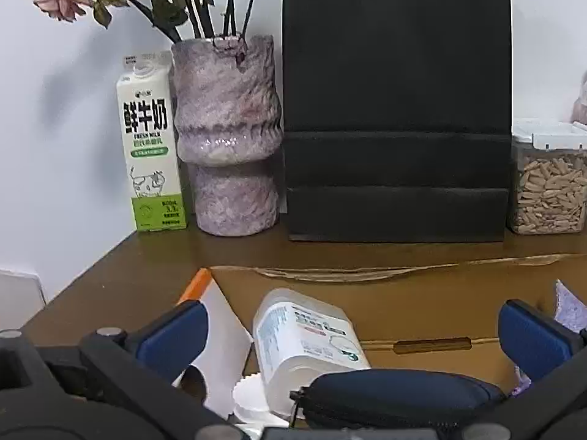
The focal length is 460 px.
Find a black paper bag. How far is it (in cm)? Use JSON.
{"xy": [398, 100], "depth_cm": 50.3}
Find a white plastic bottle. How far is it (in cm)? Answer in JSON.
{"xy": [306, 341], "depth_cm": 25.6}
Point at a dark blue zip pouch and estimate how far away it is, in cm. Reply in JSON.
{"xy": [401, 396], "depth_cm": 16.0}
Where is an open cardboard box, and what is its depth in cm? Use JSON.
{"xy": [419, 302], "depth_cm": 32.9}
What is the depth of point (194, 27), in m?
0.484
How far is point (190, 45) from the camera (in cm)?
48.8
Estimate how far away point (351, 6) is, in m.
0.484
